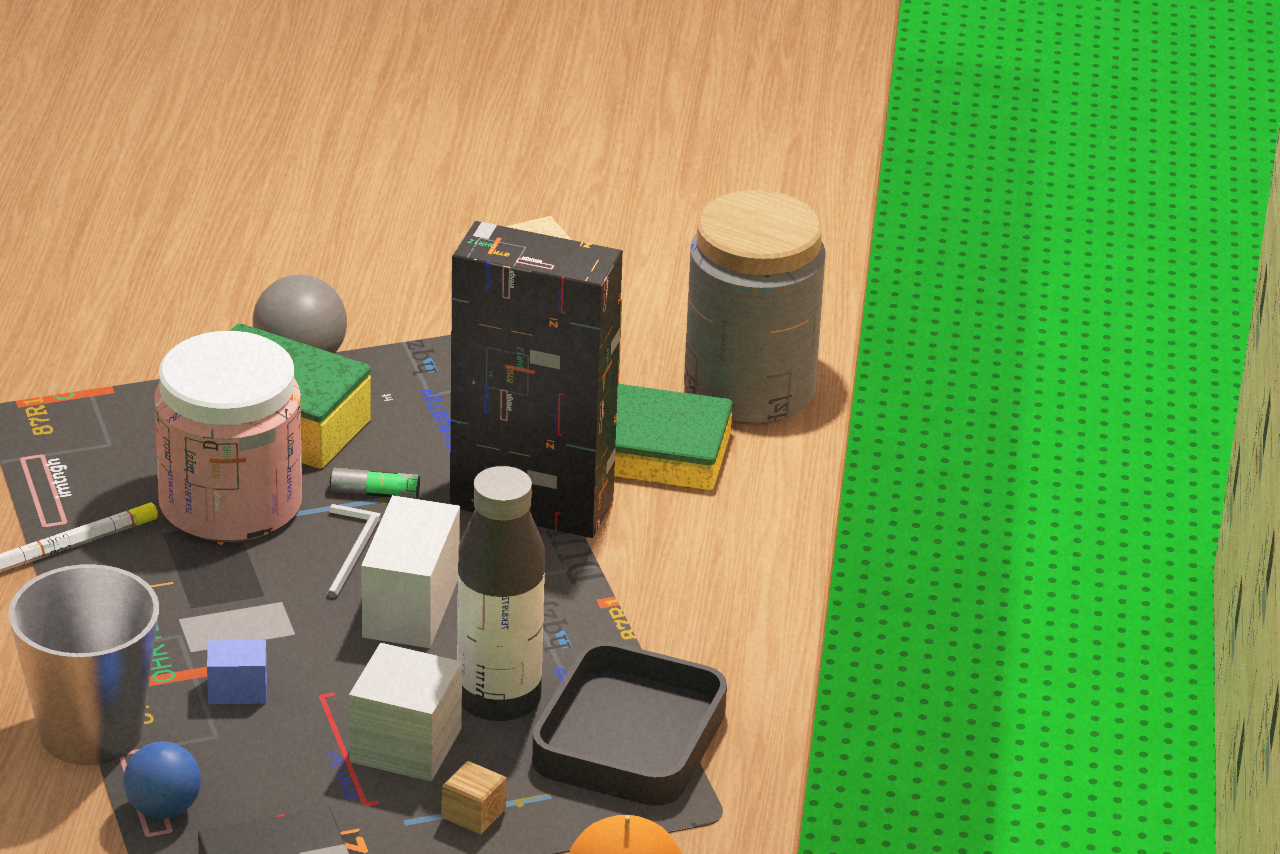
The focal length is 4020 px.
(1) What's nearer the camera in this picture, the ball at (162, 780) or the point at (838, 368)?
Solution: The ball at (162, 780)
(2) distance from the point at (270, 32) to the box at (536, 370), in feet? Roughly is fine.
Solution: Around 2 ft
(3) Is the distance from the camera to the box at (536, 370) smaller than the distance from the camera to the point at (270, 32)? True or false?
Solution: True
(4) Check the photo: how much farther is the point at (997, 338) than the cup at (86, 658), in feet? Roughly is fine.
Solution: Around 5 ft
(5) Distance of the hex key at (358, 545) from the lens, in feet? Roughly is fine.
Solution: Around 7 ft
